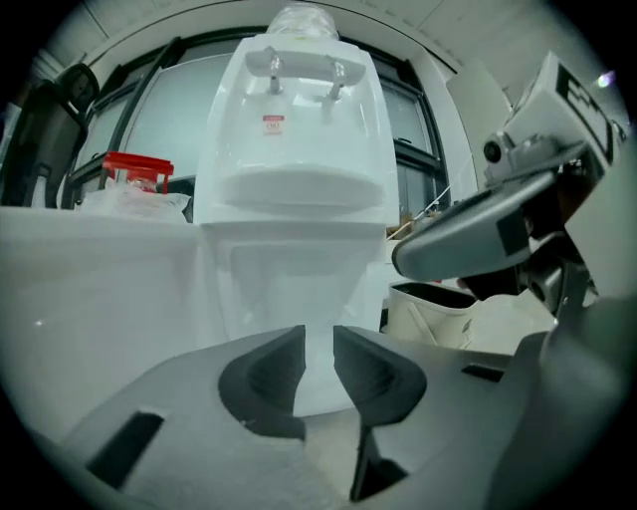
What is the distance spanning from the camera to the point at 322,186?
0.166m

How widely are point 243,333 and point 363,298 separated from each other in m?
0.235

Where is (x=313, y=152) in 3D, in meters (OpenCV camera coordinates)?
(-0.010, -0.155, 0.205)

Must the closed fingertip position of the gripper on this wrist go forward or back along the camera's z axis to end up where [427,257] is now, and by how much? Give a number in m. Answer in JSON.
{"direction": "back", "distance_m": 0.040}

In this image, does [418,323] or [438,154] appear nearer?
[418,323]

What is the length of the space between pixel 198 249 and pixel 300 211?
0.140 metres

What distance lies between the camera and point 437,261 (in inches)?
2.63

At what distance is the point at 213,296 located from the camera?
18.9 centimetres

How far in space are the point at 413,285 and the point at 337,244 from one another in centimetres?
43.1

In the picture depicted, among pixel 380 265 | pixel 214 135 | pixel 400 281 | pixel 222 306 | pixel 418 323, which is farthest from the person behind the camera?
pixel 400 281

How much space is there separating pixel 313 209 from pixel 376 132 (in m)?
0.188

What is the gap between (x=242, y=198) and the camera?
16.1cm

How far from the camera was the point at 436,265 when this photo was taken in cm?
6.8

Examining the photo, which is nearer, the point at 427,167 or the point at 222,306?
the point at 222,306

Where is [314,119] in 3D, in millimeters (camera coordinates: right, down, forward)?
(-9, -224, 200)

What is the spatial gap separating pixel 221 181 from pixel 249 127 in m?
0.115

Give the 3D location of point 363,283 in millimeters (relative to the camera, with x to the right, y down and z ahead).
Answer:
(83, 56, 269)

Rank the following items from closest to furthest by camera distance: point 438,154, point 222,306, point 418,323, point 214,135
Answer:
point 214,135
point 222,306
point 418,323
point 438,154

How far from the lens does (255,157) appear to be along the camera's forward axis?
0.618 ft

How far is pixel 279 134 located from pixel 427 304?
468 mm

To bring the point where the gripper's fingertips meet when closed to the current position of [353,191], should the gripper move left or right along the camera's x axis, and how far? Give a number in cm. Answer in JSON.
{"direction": "right", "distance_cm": 3.5}

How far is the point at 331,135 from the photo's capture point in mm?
208

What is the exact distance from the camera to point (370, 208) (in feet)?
0.652

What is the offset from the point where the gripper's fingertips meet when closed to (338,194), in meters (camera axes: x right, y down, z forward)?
(0.016, -0.126, 0.067)

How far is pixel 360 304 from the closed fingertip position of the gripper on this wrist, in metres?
0.191

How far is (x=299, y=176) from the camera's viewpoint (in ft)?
0.499

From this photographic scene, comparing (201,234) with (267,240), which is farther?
(267,240)
